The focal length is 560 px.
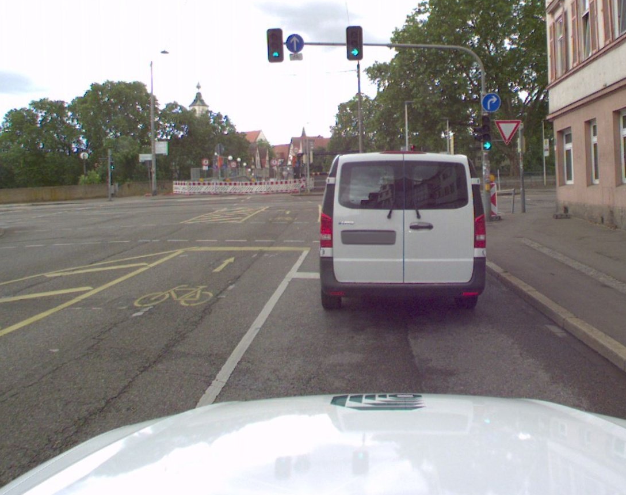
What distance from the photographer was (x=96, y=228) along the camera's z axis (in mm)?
18802

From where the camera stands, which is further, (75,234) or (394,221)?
(75,234)

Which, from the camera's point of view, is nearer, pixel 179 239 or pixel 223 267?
pixel 223 267

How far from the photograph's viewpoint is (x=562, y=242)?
11683 mm

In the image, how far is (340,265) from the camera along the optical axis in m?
6.00

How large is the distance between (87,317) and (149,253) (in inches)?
210

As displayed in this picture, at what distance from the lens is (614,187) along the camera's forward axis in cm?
1329

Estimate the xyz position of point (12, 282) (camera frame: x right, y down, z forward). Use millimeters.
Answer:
(-4531, 473, 9207)

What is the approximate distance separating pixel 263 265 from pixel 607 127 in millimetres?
9614

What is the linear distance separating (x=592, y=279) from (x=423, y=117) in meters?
43.9

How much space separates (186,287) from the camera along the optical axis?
27.4 feet

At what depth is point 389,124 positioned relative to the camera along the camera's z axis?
47.4 meters

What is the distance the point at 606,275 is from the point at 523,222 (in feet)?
26.6

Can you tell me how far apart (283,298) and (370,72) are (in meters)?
39.8

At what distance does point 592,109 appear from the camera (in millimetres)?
14318

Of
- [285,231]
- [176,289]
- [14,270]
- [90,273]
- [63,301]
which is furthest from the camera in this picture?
[285,231]

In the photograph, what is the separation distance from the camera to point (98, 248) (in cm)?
1305

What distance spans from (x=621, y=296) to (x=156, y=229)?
13.0 m

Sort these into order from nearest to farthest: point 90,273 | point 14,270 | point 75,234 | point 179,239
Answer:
point 90,273 → point 14,270 → point 179,239 → point 75,234

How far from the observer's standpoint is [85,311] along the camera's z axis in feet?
23.2

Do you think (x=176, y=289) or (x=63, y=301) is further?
(x=176, y=289)

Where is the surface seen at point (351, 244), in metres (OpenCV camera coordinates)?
(0.44, -0.04, 5.99)

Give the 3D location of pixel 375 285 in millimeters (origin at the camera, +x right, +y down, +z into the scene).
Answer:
(679, 368, 5853)
